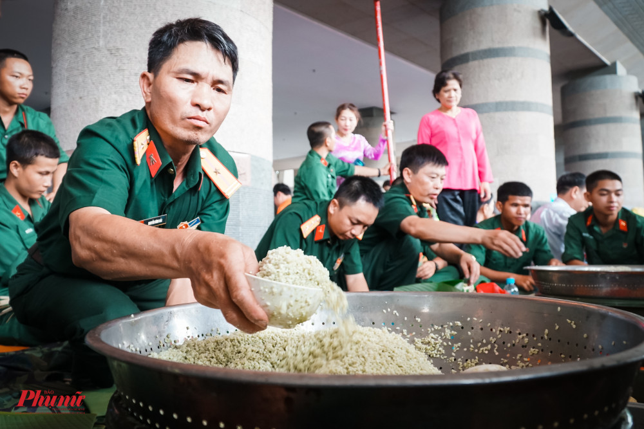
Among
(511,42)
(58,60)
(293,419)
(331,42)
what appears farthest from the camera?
(331,42)

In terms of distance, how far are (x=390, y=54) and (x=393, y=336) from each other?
22.2ft

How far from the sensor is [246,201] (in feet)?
8.86

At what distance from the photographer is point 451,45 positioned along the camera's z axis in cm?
489

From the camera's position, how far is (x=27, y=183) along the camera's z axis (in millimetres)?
2334

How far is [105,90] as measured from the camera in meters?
2.42

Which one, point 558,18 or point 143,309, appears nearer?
point 143,309

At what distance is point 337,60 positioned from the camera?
24.2 feet

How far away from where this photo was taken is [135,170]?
1214 millimetres

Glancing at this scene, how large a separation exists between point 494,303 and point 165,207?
0.94 m

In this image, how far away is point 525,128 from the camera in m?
4.63

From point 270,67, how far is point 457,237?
62.5 inches

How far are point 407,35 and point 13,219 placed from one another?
17.5 feet

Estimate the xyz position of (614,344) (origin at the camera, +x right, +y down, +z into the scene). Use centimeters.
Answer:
(45, 20, 72)

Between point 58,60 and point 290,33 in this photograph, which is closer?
point 58,60

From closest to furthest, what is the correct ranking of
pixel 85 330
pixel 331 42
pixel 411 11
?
pixel 85 330 < pixel 411 11 < pixel 331 42

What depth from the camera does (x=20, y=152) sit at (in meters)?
2.33

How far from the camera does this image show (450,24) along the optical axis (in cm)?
488

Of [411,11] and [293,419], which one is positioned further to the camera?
[411,11]

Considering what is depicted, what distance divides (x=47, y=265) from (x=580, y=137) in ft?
30.0

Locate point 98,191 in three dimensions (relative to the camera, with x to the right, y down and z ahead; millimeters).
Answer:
(-501, -50, 1044)

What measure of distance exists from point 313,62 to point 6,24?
4.13 m

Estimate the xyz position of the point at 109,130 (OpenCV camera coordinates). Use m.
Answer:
(-0.54, -0.21, 1.19)
